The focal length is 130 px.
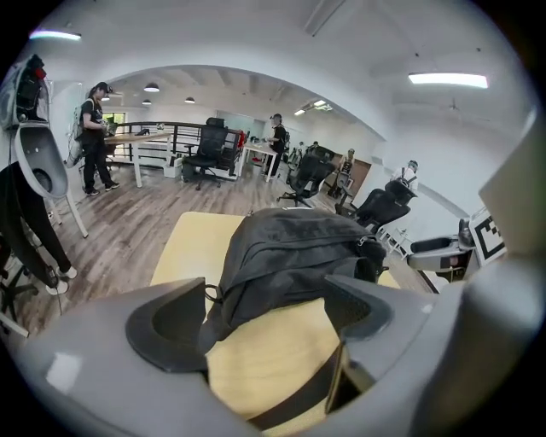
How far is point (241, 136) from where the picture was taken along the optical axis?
2.477 metres

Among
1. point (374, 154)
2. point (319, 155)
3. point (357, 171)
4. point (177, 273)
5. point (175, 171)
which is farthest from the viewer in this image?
point (357, 171)

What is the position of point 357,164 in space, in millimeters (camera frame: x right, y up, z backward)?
(2806, 1711, -3504)

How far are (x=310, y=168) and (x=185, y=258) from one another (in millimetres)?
1841

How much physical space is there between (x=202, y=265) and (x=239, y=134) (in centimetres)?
261.6

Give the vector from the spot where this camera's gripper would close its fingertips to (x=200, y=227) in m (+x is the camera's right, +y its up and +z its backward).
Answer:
(-0.177, 0.029, -0.184)

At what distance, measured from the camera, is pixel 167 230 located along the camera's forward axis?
1.073m

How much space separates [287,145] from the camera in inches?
118.33

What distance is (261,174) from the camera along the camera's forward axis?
138.56 inches

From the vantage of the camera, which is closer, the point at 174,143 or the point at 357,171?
the point at 174,143

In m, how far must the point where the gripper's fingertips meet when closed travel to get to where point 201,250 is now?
0.204

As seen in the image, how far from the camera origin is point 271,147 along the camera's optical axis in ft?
10.110

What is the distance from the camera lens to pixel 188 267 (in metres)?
0.211

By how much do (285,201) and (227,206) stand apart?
3.648ft

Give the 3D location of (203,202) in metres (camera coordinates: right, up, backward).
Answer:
(-0.902, 0.200, -1.634)

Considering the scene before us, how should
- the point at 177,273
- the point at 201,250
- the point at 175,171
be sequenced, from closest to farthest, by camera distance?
the point at 177,273
the point at 201,250
the point at 175,171

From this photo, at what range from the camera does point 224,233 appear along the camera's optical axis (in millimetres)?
304

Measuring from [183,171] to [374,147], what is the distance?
4.739 metres

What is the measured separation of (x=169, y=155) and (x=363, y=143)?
5.038 metres

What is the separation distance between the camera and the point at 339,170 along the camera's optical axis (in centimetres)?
335.1

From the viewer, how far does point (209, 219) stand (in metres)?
0.323

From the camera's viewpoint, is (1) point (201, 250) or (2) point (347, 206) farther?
(2) point (347, 206)

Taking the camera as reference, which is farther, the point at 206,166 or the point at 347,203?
the point at 347,203

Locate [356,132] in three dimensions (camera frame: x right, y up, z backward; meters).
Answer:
(2.931, 2.879, -3.413)

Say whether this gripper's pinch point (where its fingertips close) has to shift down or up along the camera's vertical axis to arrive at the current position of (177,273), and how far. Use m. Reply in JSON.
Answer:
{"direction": "down", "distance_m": 0.049}

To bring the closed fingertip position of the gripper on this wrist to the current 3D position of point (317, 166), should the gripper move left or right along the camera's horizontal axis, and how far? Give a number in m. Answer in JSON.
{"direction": "right", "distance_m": 0.659}

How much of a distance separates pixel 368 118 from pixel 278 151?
227.9cm
